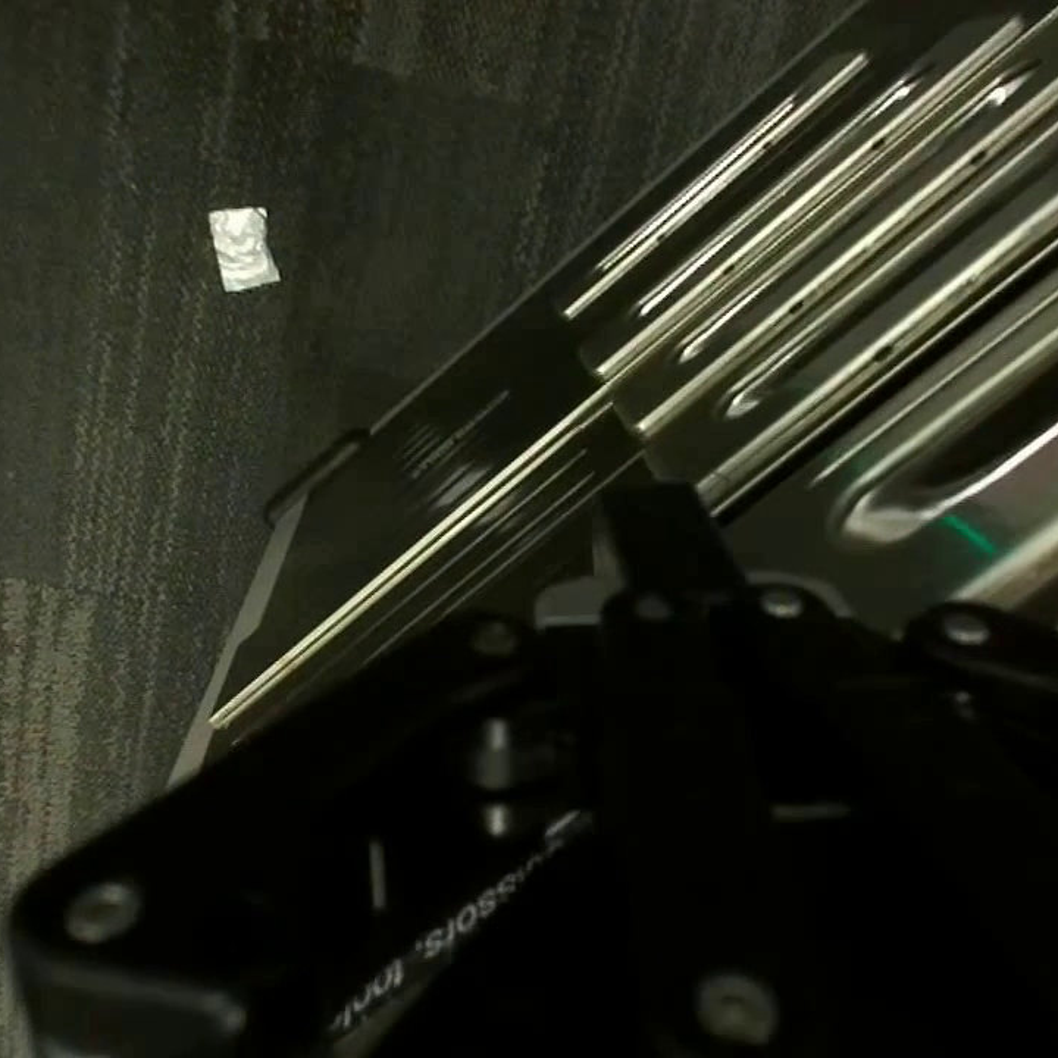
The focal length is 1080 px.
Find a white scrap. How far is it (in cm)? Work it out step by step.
Location: (243, 249)
Edges: (235, 207), (252, 289)
Size in pixels = sqrt((252 - 235)**2 + (289 - 207)**2) = 84 px
Real size ~ 7.6 cm
Depth = focal length * real size / size in pixels = 1080 * 7.6 / 84 = 97.7 cm
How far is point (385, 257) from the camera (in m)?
1.020
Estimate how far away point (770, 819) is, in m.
0.089
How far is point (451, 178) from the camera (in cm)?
99.8
